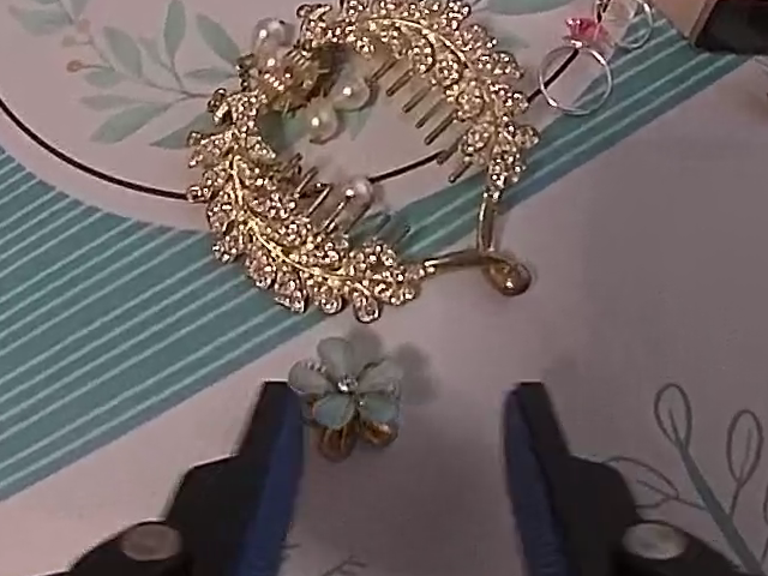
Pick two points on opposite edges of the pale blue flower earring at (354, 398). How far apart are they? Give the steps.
Physical size ≈ 2.4 cm
Edge pixels: (331, 337), (373, 447)
Apparent size = sqrt((373 - 331)^2 + (447 - 337)^2) = 118 px
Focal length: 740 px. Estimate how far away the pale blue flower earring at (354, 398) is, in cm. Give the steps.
Depth = focal length * physical size / apparent size = 740 * 2.4 / 118 = 15.1 cm
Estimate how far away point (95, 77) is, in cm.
16.9
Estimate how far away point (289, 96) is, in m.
0.16
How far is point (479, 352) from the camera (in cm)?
14.6
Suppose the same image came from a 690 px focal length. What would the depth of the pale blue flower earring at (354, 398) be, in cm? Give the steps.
Depth = focal length * physical size / apparent size = 690 * 2.4 / 118 = 14.0 cm
